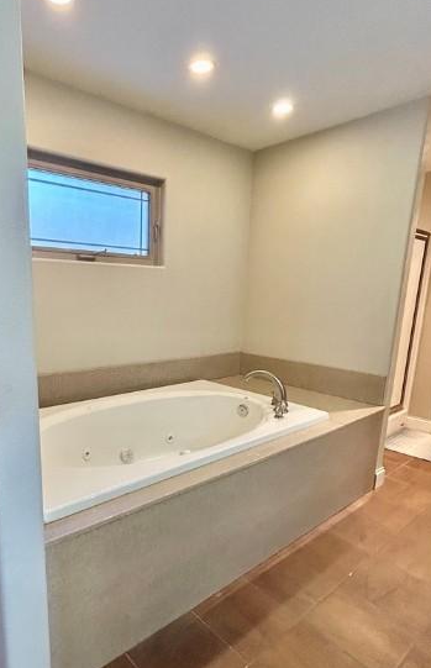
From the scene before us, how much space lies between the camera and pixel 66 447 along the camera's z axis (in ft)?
6.24

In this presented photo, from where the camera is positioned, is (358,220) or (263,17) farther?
(358,220)

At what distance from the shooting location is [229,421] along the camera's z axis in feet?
8.21

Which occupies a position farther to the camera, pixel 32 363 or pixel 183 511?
pixel 183 511

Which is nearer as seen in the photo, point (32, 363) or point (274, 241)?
point (32, 363)

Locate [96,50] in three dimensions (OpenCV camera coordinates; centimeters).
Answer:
(-53, -123, 184)

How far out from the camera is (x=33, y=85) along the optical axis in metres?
2.04

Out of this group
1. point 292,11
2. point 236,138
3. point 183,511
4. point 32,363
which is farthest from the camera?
point 236,138

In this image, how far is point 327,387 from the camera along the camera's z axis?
2.75m

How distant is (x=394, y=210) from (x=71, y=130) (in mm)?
1867

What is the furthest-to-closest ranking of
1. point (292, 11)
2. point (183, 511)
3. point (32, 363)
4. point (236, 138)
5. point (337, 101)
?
point (236, 138) → point (337, 101) → point (292, 11) → point (183, 511) → point (32, 363)

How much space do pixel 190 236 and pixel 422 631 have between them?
2480 millimetres

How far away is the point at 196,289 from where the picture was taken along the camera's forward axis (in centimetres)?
288

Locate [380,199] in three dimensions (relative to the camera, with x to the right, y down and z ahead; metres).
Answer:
(0.98, -0.78, 2.49)

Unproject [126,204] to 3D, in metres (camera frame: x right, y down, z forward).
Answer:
(-0.57, -0.80, 2.56)

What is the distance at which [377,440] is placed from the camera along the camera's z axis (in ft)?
8.22

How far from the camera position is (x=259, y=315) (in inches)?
124

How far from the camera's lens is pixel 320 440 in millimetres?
1989

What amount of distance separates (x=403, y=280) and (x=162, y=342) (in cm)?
156

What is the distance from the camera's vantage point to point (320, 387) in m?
2.79

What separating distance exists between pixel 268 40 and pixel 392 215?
1.18 m

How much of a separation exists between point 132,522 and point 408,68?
230cm

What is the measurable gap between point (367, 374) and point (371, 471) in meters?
0.63
